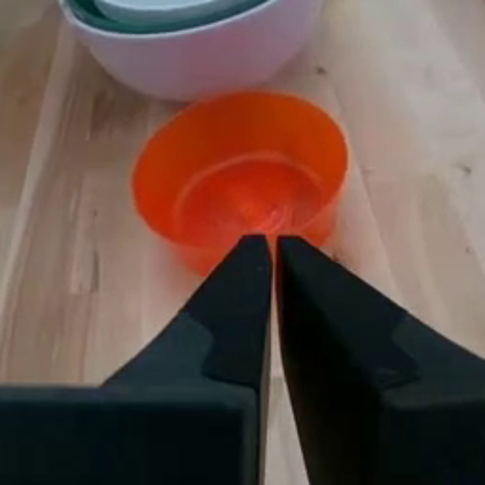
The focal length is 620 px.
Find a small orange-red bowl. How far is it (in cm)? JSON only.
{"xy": [239, 169], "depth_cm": 39.1}
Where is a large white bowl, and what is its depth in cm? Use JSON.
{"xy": [205, 61], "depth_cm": 36.7}
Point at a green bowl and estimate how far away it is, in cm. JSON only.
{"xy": [80, 2], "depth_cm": 39.4}
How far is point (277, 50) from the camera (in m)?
0.385
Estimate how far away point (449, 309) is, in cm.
29.6
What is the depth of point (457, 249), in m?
0.318
